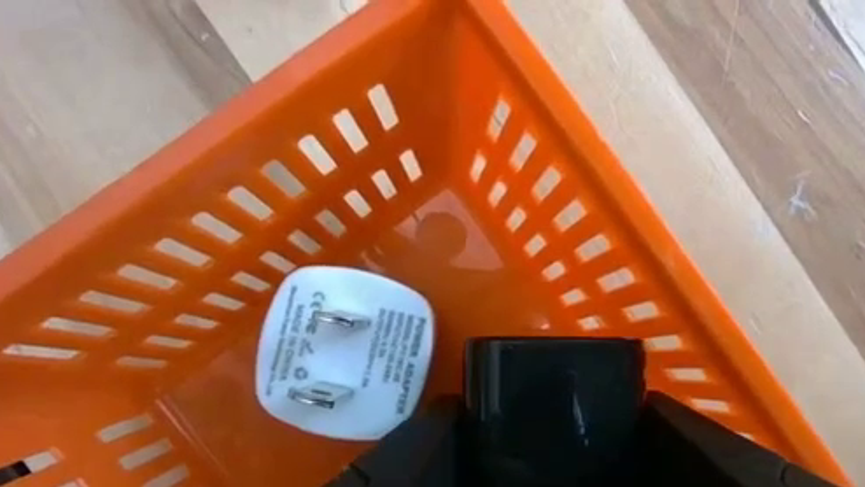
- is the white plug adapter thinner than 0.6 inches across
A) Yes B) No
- B) No
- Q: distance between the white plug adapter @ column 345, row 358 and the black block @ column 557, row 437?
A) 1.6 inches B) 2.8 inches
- A) 1.6 inches
